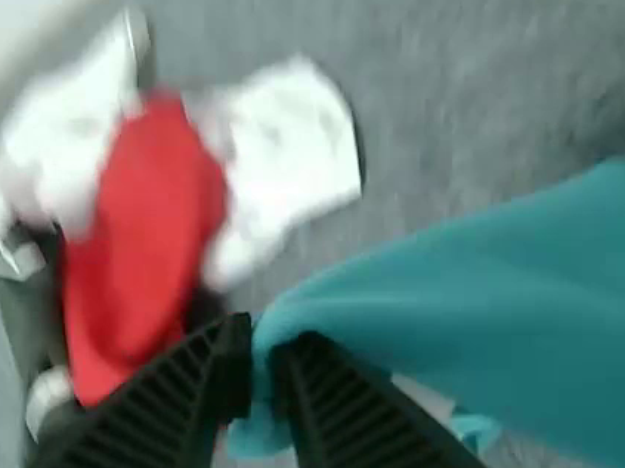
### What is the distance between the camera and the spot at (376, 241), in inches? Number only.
13.2

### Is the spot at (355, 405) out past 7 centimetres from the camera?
Yes.

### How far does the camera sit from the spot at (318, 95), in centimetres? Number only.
36.6

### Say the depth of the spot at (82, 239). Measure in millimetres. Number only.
428

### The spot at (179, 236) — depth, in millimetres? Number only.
350

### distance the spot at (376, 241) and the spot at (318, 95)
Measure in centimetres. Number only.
9.0

